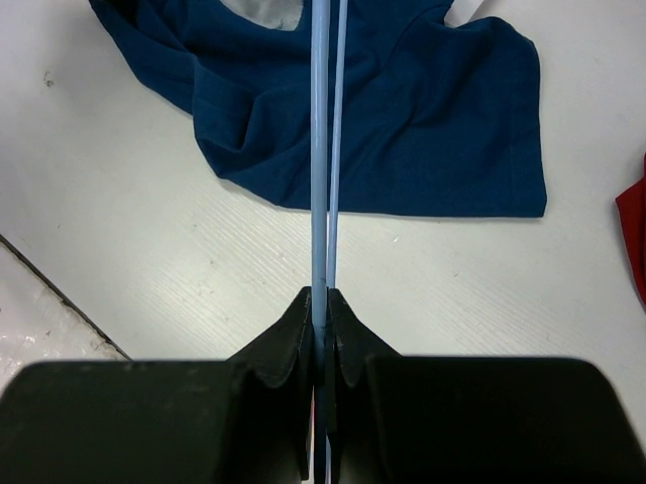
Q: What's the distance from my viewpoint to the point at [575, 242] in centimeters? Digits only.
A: 29.9
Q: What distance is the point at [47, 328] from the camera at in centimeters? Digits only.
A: 34.5
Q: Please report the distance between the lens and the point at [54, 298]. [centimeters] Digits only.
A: 34.9
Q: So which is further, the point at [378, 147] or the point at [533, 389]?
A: point at [378, 147]
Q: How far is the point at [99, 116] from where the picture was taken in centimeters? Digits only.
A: 36.8
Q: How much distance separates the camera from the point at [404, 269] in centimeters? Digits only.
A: 31.3
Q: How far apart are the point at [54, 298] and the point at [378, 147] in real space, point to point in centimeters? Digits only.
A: 31.1
